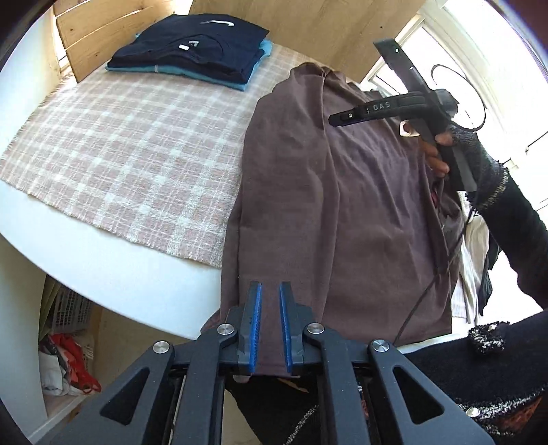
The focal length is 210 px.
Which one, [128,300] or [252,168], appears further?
[252,168]

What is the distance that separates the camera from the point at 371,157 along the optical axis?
0.296 meters

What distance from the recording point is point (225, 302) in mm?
177

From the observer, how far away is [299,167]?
0.759 feet

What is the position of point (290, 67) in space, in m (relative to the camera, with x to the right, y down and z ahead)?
(0.041, -0.348, 0.355)

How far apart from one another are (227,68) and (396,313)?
0.441 metres

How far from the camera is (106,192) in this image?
178mm

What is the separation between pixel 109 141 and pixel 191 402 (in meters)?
0.288

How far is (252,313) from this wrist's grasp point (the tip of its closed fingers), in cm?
4.2

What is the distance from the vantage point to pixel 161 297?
172 millimetres

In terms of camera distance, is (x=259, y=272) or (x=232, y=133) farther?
(x=232, y=133)

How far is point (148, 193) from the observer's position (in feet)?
0.640

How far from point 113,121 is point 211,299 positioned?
0.881ft

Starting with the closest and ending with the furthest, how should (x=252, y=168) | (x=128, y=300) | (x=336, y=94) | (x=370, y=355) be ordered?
(x=370, y=355), (x=128, y=300), (x=252, y=168), (x=336, y=94)

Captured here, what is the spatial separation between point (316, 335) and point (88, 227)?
0.760ft

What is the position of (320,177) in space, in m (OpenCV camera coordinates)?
(0.057, -0.061, 0.236)

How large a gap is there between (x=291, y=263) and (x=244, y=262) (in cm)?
4.6

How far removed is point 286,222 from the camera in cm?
21.4

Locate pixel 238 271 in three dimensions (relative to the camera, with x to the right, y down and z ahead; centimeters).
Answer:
(-3.0, 3.7, 18.7)

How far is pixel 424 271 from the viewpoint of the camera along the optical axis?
0.281m

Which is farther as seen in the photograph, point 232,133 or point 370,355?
point 232,133

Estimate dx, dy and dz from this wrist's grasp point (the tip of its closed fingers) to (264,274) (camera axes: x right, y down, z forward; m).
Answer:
(-0.006, 0.005, 0.060)

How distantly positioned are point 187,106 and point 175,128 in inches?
1.82

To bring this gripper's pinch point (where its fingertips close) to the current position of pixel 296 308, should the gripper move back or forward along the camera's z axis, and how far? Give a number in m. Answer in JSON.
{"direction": "back", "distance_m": 0.036}

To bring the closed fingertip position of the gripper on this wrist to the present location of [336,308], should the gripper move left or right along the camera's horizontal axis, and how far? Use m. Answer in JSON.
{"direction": "right", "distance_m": 0.072}

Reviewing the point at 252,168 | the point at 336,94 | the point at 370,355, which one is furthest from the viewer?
the point at 336,94

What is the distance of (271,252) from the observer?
200mm
